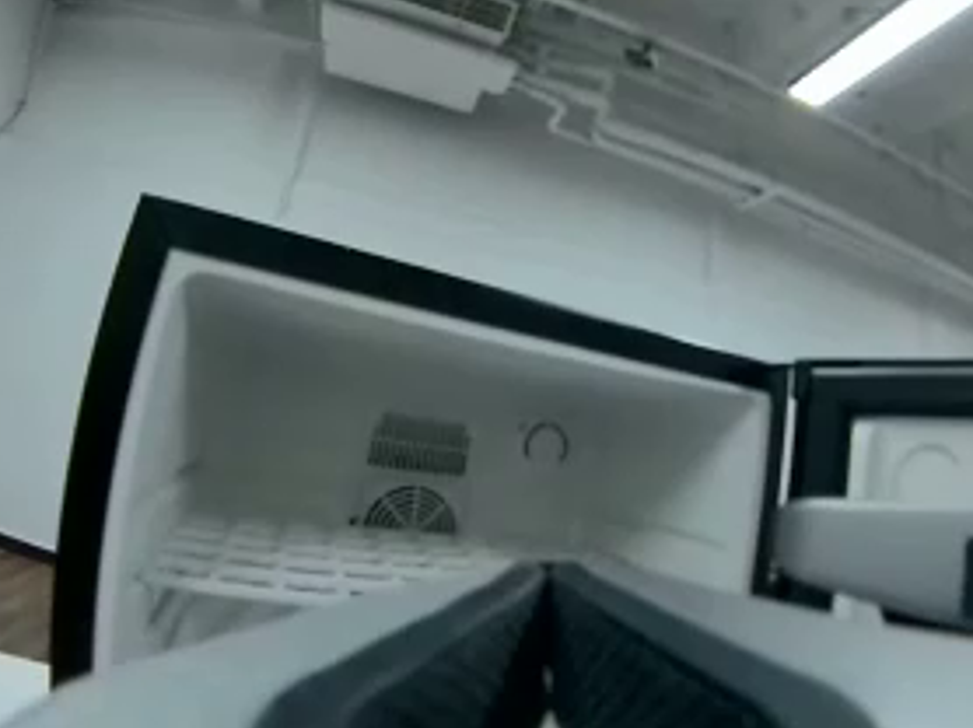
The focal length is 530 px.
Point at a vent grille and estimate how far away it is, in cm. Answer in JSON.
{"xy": [407, 442], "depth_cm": 44.8}
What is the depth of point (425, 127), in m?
2.926
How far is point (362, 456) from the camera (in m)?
0.429
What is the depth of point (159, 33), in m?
2.569
